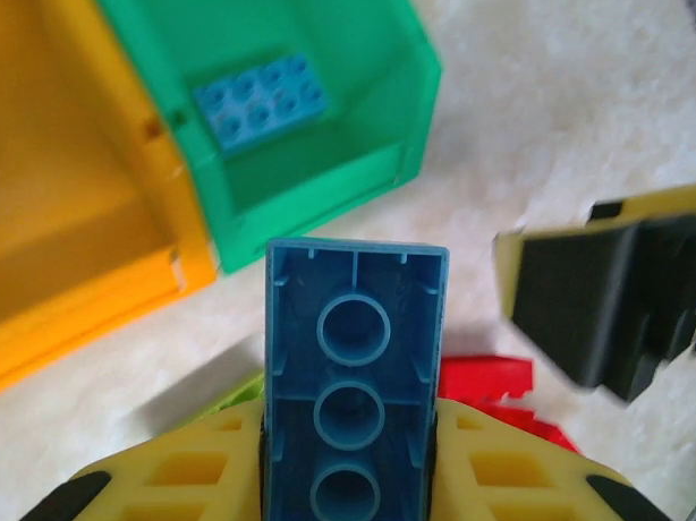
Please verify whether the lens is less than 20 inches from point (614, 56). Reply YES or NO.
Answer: YES
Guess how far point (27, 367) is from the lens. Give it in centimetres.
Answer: around 17 centimetres
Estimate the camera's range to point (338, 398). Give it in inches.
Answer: around 3 inches
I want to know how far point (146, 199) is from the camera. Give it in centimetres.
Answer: around 21 centimetres
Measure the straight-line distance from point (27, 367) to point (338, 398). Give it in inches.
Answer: around 6 inches
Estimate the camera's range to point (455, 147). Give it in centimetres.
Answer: around 30 centimetres
